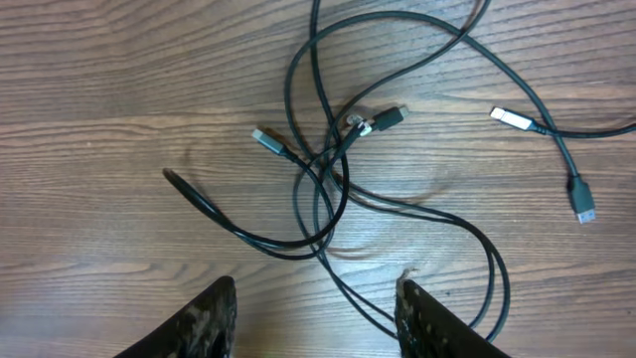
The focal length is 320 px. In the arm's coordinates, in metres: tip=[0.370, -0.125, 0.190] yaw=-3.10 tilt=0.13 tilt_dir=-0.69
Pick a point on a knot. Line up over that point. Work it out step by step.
Knot: at (333, 149)
Spot straight below the gripper: (340, 139)
Error right in the picture ≈ -0.006 m
Error up in the picture ≈ -0.011 m
Picture right, in the arm's axes = (cos(yaw), sin(yaw)) = (cos(-3.10), sin(-3.10)) = (-0.999, -0.042)
Picture up, in the arm's axes = (-sin(yaw), cos(yaw)) = (0.042, -0.999)
Move = error right · picture right + error up · picture up = -0.006 · (-0.999, -0.042) + (-0.011) · (0.042, -0.999) = (0.006, 0.011) m
Target = tip + move = (0.370, -0.125) + (0.006, 0.011) = (0.376, -0.114) m
Distance to move = √(0.006² + 0.011²) = 0.013 m
Lined up before moving (within 0.02 m)? 0.013 < 0.02, so yes
